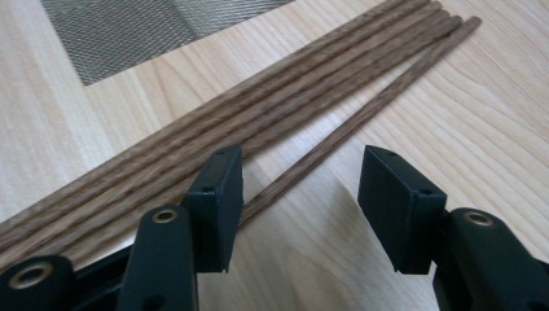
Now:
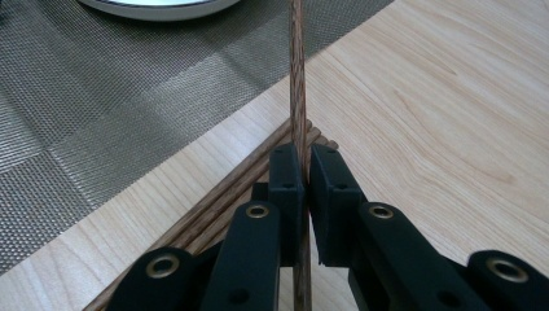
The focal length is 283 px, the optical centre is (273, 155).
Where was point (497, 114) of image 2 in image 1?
out of view
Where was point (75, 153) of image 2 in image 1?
out of view
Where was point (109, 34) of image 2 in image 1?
out of view
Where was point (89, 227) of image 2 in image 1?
[192, 53]
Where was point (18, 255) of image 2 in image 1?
[124, 64]
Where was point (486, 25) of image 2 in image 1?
out of view
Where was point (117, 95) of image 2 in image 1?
out of view
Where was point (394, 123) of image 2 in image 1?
[525, 15]
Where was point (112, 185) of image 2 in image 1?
[215, 23]
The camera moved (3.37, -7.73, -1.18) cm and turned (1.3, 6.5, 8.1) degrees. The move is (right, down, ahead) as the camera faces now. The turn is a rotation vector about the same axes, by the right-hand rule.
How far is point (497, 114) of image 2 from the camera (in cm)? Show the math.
Same point in image 1: out of view, so can't triangulate
Estimated depth ≈ 21.4 cm
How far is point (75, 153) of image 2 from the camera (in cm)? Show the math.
Same point in image 1: out of view, so can't triangulate
Estimated depth ≈ 16.2 cm
